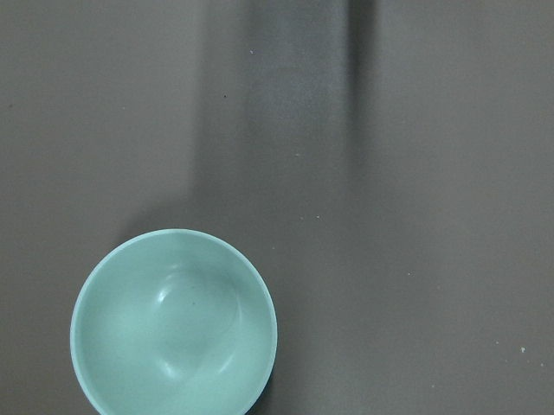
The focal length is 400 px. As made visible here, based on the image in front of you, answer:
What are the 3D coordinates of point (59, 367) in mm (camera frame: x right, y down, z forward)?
(-171, 126, 312)

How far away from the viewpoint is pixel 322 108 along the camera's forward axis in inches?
12.94

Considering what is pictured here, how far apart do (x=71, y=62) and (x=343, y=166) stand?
0.809 ft

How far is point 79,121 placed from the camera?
0.334 m

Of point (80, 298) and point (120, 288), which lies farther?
point (120, 288)

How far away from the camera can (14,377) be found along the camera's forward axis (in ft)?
1.023

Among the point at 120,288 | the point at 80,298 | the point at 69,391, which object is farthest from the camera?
the point at 69,391

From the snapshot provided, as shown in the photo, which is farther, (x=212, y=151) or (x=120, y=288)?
(x=212, y=151)

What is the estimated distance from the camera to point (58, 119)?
335 mm

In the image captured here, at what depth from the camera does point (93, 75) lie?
33.9cm

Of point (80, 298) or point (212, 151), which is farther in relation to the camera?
point (212, 151)

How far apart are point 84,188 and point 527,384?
1.238 ft

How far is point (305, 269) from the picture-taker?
0.315 metres

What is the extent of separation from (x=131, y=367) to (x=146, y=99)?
0.211 meters

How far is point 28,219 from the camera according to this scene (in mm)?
326

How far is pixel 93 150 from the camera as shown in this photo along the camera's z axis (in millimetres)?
331

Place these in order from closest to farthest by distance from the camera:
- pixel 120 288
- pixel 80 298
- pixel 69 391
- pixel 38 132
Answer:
pixel 80 298 → pixel 120 288 → pixel 69 391 → pixel 38 132

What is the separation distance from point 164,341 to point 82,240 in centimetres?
10.5

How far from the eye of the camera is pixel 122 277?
11.18 inches

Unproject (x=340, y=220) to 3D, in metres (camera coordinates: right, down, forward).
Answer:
(0.050, 0.012, 0.318)

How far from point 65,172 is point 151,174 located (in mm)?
72

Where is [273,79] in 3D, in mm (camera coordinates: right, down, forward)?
(-3, -105, 333)

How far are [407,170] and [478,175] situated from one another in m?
0.056
